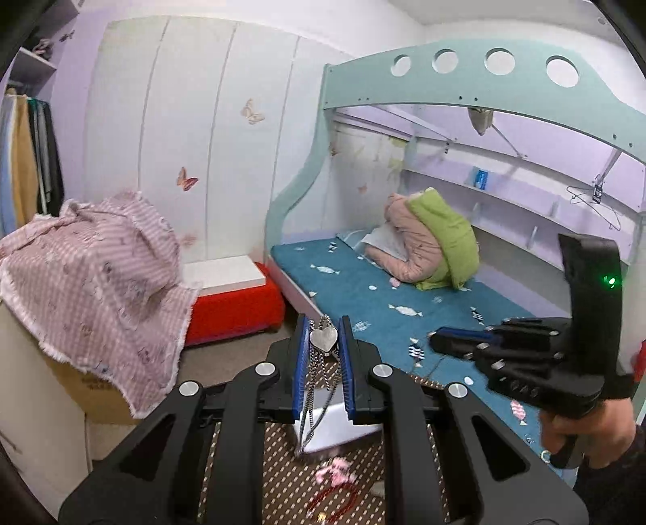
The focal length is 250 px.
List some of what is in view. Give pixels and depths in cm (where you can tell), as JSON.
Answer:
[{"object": "dotted brown table", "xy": [279, 481]}, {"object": "red bead bracelet", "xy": [335, 499]}, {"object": "silver heart pendant necklace", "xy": [323, 338]}, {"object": "pink bracelet", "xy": [335, 473]}, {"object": "grey jewelry box", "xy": [335, 422], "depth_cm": 27.1}]

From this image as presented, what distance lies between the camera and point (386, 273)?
1.477m

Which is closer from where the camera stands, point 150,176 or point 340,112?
point 150,176

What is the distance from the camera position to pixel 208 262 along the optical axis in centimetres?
137.0

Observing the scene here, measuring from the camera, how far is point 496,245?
139.5 cm

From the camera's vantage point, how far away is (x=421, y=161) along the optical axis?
182.3 centimetres

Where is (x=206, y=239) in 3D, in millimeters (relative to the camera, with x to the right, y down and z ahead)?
(-683, -123, 1343)

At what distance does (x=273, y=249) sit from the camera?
1.551 metres

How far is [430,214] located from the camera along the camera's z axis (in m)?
1.338

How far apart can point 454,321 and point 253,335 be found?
113.6cm

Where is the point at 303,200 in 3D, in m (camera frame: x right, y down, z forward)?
(-0.126, -0.386, 1.582)

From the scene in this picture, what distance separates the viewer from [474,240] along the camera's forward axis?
4.351 feet

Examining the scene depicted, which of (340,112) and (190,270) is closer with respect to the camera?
(190,270)

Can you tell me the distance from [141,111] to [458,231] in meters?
1.862

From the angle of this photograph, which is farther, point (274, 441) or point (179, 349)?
point (179, 349)

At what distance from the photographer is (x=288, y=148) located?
137.6 centimetres

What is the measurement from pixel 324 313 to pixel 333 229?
0.872 metres

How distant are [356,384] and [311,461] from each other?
0.300 meters
